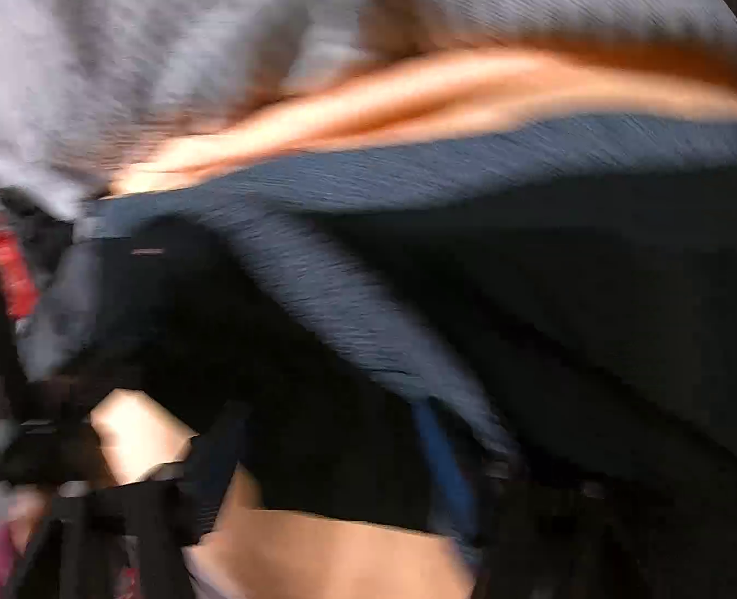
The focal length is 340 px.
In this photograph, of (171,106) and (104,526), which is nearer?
(104,526)

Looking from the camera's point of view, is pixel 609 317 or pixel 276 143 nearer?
pixel 609 317

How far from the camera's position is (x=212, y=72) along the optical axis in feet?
0.464

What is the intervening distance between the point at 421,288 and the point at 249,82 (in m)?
0.155

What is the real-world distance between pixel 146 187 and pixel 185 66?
0.607 ft

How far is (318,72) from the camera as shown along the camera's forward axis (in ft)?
0.533

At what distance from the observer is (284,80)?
167 mm

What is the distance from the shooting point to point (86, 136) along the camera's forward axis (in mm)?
189

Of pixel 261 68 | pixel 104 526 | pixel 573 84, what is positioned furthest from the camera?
pixel 261 68

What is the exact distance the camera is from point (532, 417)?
132mm

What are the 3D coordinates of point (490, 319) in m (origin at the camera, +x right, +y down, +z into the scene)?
(0.055, 0.009, 0.145)

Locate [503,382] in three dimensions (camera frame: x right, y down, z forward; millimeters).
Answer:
(61, 36, 140)

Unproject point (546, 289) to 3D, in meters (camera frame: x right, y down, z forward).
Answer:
(0.078, -0.005, 0.134)

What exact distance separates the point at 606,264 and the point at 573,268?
16 mm

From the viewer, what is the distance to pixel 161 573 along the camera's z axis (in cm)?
4.1

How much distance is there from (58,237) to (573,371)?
80.4 centimetres

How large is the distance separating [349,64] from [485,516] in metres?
0.212

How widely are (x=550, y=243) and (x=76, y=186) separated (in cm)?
47.5

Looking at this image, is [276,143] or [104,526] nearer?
[104,526]

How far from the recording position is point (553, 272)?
13.1 centimetres

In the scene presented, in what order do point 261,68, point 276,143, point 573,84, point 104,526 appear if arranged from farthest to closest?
point 276,143 → point 261,68 → point 573,84 → point 104,526

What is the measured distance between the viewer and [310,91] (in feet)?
0.574

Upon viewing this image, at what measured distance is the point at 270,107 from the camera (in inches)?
7.36
